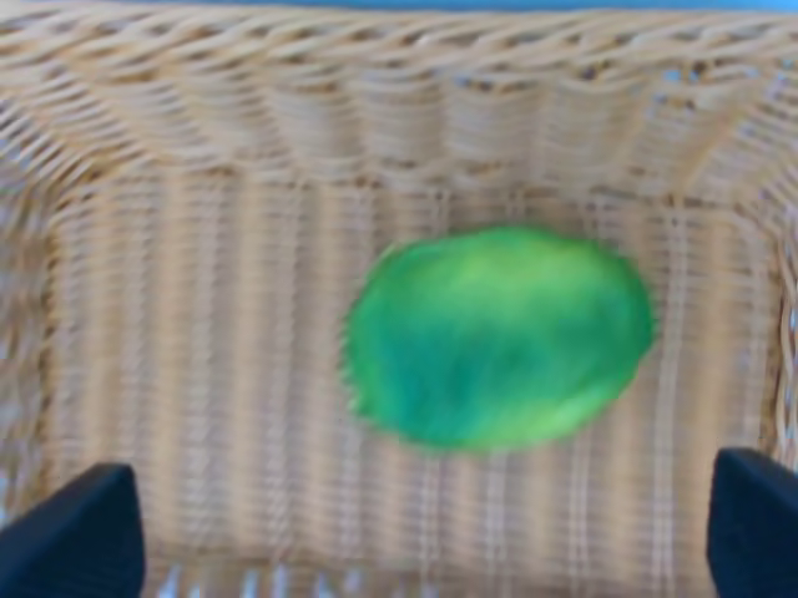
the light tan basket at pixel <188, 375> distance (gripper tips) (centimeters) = 15
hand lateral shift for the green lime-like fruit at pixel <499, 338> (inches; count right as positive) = 1
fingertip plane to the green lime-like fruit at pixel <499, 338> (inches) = 3
